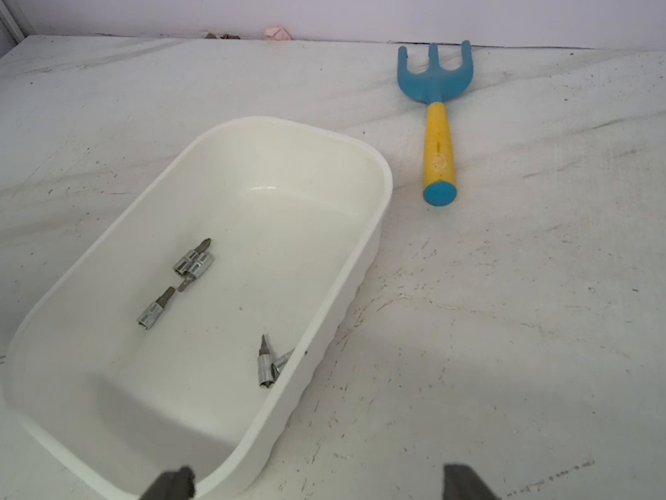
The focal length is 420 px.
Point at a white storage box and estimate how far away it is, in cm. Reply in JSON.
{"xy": [139, 403], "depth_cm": 27.9}
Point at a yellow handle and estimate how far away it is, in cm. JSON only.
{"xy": [438, 153], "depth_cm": 34.2}
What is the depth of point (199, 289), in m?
0.33
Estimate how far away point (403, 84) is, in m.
0.42
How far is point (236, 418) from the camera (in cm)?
26.3
